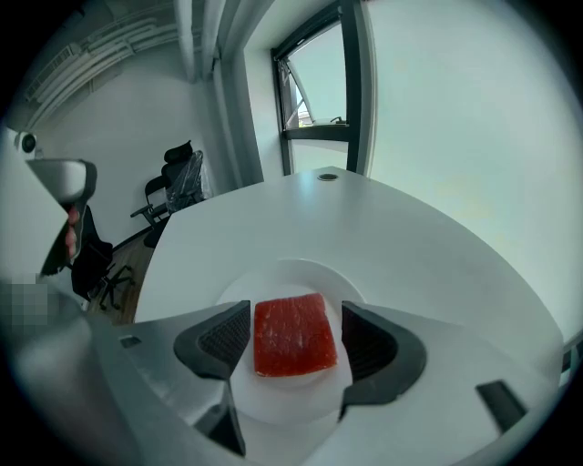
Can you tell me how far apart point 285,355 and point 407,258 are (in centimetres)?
17.7

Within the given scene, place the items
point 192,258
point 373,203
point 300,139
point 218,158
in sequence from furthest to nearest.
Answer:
point 218,158 → point 300,139 → point 373,203 → point 192,258

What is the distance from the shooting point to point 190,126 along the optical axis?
1.398m

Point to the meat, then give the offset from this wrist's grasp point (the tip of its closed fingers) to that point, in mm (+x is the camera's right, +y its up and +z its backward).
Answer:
(291, 335), offset (7, -28, 14)

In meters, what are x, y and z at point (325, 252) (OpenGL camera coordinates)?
(0.043, -0.026, -0.171)

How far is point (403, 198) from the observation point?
0.851 feet

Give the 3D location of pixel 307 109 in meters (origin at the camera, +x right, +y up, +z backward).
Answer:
(0.156, 1.217, -1.093)

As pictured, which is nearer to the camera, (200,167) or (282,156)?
(200,167)

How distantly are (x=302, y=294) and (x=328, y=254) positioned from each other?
6.3cm

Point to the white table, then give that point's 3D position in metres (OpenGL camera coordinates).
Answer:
(410, 246), at (0.168, -0.020, -0.159)

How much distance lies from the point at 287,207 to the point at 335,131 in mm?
722

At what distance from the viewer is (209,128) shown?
153.7 cm

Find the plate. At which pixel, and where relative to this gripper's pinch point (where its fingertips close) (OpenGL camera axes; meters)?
[305,269], offset (0.022, 0.012, -0.038)

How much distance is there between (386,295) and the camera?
11.7cm

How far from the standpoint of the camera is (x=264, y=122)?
3.474 ft

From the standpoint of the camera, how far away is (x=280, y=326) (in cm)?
9.9

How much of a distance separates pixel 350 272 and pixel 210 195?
1.393 m

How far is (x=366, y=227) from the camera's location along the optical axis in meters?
0.198

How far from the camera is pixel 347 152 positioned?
720 mm

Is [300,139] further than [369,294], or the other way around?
[300,139]
